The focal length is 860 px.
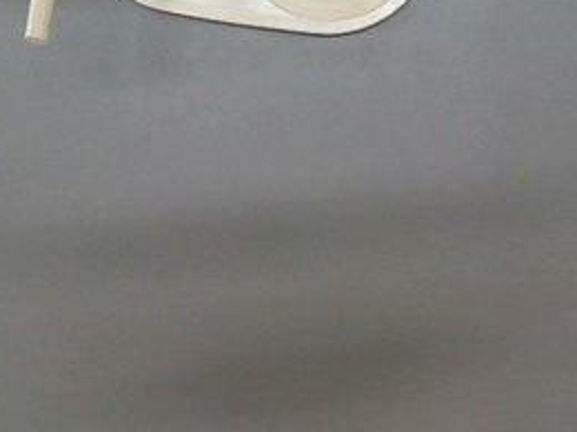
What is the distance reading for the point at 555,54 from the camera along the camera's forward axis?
535 millimetres

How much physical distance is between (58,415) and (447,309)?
275 millimetres

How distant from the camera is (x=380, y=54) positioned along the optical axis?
21.17 inches

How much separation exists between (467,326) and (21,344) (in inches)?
11.80

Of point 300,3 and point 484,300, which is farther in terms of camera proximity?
point 484,300

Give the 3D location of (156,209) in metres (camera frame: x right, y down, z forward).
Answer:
(-0.084, -0.003, 0.560)

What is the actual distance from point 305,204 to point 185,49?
120 millimetres

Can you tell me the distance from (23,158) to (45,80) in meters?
0.051

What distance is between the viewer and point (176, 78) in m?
0.544

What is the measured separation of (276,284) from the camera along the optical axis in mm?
568

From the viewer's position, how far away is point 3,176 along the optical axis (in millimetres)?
558

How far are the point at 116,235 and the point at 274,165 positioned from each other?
0.368 ft

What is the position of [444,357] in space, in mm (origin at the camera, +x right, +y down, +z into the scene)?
(107, 97, 576)

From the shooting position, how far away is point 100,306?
57.4cm

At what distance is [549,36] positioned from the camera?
20.99 inches

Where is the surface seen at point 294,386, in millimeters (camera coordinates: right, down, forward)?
(4, 117, 582)

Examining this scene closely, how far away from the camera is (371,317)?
57.2cm

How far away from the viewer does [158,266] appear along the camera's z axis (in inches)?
22.35

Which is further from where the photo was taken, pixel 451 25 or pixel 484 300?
pixel 484 300

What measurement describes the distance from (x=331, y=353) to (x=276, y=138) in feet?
0.487
